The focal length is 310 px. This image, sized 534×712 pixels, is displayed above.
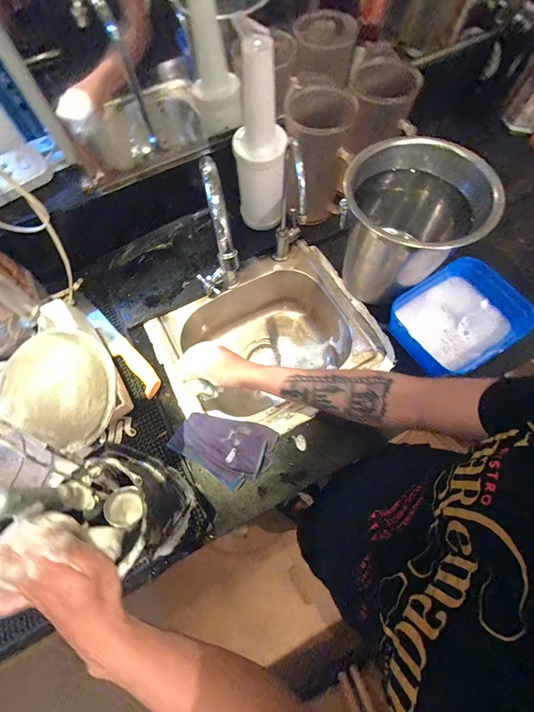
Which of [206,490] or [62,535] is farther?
[206,490]

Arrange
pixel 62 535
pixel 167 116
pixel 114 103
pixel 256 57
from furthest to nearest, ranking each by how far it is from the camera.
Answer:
pixel 167 116, pixel 114 103, pixel 256 57, pixel 62 535

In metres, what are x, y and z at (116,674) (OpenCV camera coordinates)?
(-0.137, 0.290, 0.268)

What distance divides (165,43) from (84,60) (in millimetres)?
271

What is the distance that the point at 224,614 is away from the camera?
116.0 centimetres

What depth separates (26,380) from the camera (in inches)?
10.91

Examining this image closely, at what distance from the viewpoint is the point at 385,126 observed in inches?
22.75

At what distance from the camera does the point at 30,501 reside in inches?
11.34

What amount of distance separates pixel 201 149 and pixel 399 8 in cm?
108.5

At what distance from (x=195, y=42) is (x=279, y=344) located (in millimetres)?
599

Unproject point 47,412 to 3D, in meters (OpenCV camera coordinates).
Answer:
(-0.205, 0.053, 0.278)

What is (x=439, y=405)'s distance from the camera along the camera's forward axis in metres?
0.382

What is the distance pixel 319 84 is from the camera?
0.558 metres

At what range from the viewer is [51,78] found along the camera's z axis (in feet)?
3.377

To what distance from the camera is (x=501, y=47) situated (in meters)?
0.699

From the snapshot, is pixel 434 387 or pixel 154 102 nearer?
pixel 434 387

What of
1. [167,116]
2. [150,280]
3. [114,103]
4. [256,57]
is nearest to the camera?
[256,57]

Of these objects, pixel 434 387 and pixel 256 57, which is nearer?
pixel 434 387

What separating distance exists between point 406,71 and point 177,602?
1643 mm

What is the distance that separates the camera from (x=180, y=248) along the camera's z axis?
687 mm

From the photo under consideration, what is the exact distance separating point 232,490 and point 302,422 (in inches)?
6.39

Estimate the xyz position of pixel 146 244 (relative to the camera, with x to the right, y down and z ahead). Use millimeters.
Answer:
(-268, -246, 679)

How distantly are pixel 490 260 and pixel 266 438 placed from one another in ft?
2.475
